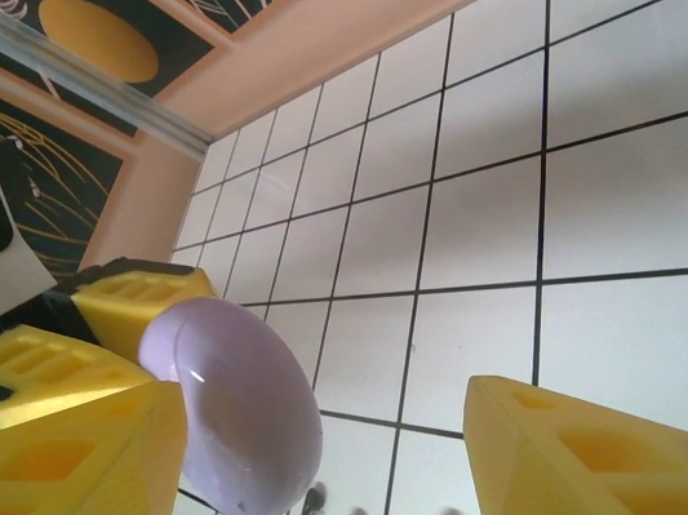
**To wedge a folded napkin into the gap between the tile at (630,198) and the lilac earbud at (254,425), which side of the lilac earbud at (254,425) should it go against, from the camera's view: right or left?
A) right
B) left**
A) right

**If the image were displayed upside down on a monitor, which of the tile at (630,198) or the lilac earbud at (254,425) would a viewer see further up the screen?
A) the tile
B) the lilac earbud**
B) the lilac earbud

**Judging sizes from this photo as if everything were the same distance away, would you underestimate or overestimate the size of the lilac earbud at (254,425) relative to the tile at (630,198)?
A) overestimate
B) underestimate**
A) overestimate

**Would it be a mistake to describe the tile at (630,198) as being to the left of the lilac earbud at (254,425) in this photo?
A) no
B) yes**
B) yes

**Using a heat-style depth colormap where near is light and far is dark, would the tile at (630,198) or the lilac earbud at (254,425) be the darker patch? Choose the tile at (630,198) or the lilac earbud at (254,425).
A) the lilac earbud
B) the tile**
B) the tile

